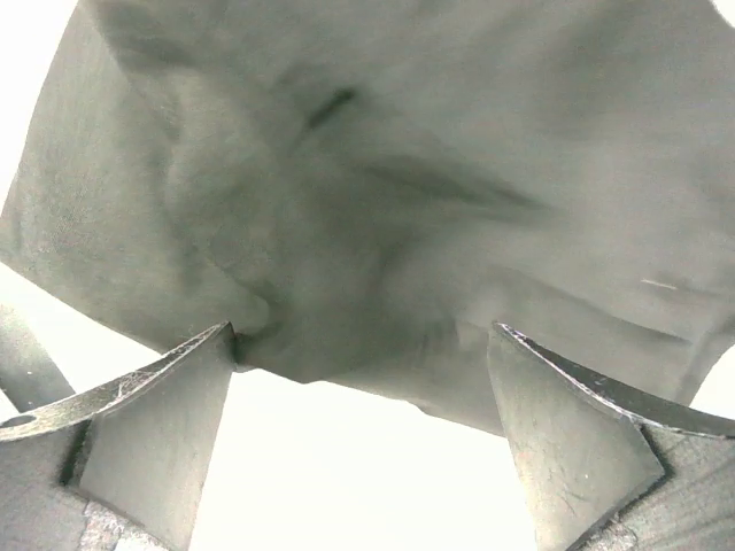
From the lens, the point at (619, 229) is about 247 millimetres away.
The segment joining the point at (677, 261) and the point at (619, 229) has a length of 52 millimetres.
By my estimate, the point at (606, 445) is 78 millimetres from the camera.
The direct distance between the point at (543, 219) and the point at (606, 445) works out to 174 millimetres.
The z-distance from the camera to the point at (677, 261) is 265 millimetres.
Between the point at (543, 219) and the point at (153, 480), the one that lies farther from the camera is the point at (543, 219).
distance from the point at (153, 480) to the point at (495, 488) is roughly 313 millimetres
